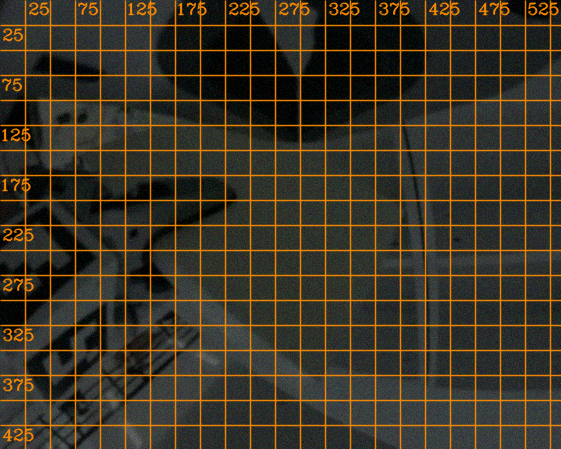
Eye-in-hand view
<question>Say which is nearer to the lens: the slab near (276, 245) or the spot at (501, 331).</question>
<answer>slab near (276, 245)</answer>
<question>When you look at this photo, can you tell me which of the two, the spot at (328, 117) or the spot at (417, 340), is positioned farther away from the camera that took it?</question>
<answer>spot at (417, 340)</answer>
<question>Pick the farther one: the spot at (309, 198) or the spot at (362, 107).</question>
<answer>spot at (309, 198)</answer>
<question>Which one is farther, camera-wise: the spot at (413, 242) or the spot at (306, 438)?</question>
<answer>spot at (306, 438)</answer>
